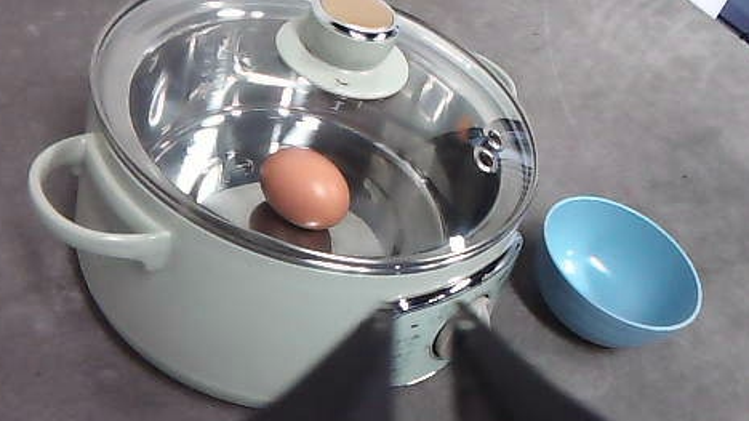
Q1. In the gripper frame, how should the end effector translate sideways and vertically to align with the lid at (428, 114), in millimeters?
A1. Right by 3 millimeters, down by 55 millimeters

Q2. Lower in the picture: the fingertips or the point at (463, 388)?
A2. The point at (463, 388)

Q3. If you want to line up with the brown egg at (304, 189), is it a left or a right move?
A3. Left

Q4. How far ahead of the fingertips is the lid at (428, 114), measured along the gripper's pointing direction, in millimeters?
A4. Roughly 345 millimeters

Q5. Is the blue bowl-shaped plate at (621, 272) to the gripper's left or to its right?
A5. Right

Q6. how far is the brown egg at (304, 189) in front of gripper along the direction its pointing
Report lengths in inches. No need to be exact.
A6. Roughly 11 inches

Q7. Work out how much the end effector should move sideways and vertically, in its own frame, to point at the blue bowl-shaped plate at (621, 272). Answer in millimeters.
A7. Right by 148 millimeters, down by 184 millimeters

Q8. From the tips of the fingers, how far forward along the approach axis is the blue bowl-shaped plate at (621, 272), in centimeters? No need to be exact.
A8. Roughly 37 centimeters

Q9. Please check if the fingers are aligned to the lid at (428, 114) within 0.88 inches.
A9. No

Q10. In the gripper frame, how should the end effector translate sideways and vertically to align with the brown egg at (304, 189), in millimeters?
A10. Left by 67 millimeters, down by 78 millimeters

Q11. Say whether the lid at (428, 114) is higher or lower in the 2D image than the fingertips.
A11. Higher

